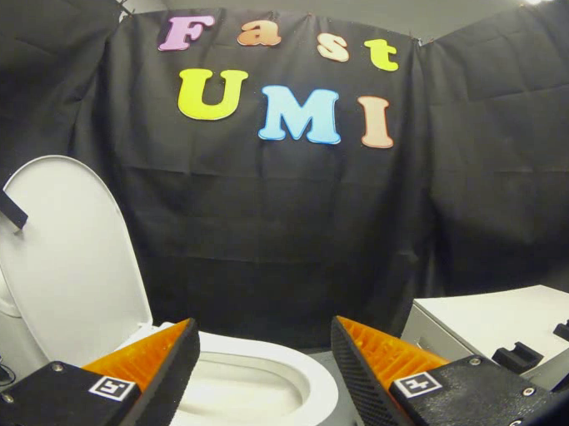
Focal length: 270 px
From the viewpoint of this photo, point (248, 66) is 107.2 centimeters away.
From point (444, 104) to point (448, 54) it is 41.0 centimeters.
The estimated depth of point (227, 294) from the camera is 116.0 centimeters.
Of the two, point (200, 106) and point (378, 196), the one nearest the camera is point (200, 106).
The distance between the lens and point (448, 54) is 108.4 centimeters.
